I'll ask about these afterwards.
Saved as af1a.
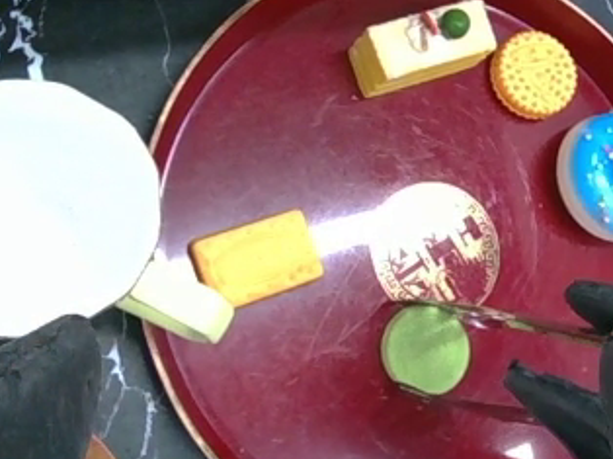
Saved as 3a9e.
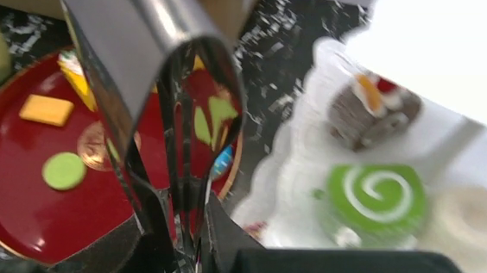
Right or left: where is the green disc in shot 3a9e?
left
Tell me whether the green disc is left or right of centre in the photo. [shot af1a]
right
